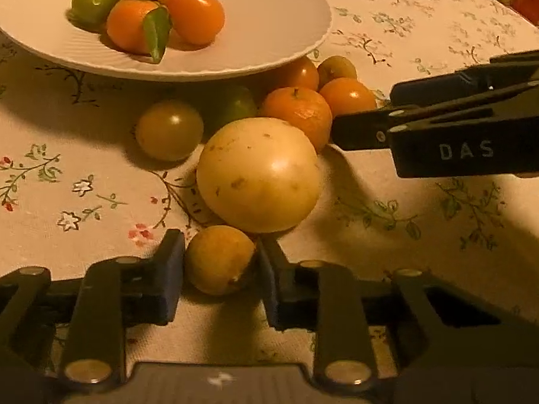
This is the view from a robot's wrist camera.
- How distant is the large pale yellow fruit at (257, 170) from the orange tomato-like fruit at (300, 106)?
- I get 5.6 centimeters.
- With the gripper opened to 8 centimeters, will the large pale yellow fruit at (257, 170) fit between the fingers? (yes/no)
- yes
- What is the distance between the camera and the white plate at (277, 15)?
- Approximately 28.3 centimeters.
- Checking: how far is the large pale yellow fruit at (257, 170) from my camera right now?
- About 16.5 centimeters from the camera.
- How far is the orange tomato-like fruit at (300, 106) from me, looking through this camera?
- 20.8 centimeters.
